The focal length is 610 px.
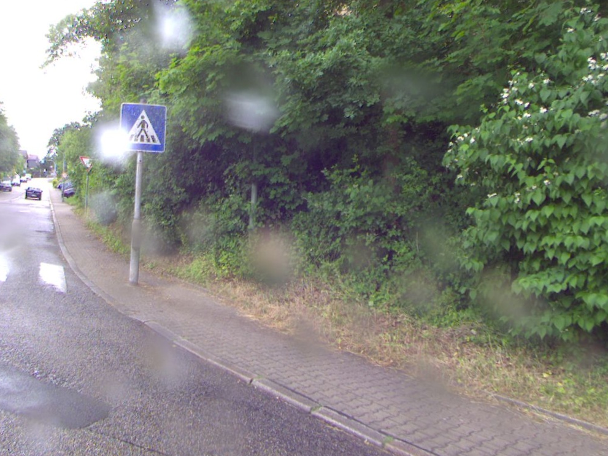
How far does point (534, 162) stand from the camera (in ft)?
21.2

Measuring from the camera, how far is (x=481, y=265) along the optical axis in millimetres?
7245

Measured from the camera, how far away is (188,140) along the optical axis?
36.9ft

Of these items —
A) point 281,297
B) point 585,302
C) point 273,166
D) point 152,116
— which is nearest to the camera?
point 585,302

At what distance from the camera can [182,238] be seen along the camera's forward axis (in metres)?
13.0

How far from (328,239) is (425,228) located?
1.66 m

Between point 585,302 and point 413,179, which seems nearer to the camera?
point 585,302

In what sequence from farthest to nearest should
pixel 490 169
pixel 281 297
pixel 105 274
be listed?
pixel 105 274 → pixel 281 297 → pixel 490 169

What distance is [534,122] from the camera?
6.26m

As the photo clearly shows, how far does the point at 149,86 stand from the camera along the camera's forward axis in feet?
43.6

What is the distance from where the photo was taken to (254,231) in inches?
425

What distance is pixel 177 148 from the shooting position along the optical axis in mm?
12376

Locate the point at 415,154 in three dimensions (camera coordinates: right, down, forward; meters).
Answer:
(1.71, -1.12, 9.91)

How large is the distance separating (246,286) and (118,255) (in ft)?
19.5

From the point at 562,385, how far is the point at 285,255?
5.27 metres

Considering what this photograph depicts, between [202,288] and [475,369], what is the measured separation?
17.2 ft

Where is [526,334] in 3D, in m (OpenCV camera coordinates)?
(2.38, 1.12, 7.12)

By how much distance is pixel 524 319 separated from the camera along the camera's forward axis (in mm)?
7298

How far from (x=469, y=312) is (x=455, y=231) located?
131 centimetres

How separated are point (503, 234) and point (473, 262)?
0.58 meters

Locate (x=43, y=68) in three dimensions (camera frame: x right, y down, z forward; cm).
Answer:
(-1302, -770, 2865)

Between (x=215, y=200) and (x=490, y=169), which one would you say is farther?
(x=215, y=200)

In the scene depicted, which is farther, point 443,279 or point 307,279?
point 307,279
